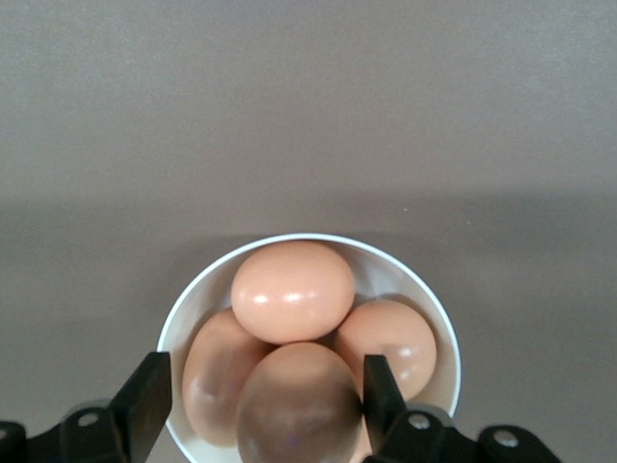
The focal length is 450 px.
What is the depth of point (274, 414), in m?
0.14
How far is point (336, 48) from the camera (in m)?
0.19
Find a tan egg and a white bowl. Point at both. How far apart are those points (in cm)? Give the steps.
Tan egg: pixel (386, 328), depth ≈ 17.2 cm
White bowl: pixel (383, 276), depth ≈ 18.8 cm
Difference across the image ≈ 1.8 cm
Depth difference = 18.8 - 17.2 = 1.6 cm
Total distance = √(difference across the image² + depth difference²) = √(1.8² + 1.6²) = 2.4 cm
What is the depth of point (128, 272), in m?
0.21
